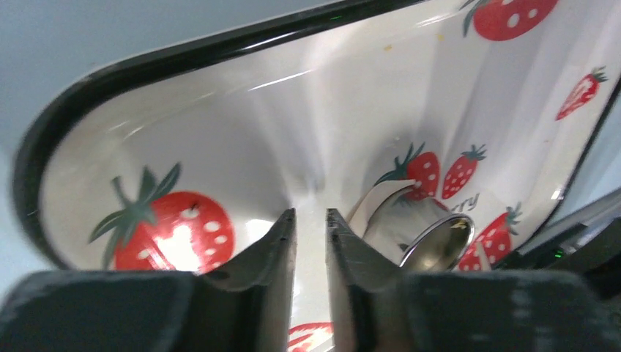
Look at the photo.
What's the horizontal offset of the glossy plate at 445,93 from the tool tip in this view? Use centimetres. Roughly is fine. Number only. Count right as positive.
7
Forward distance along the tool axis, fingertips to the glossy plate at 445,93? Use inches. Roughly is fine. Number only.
2
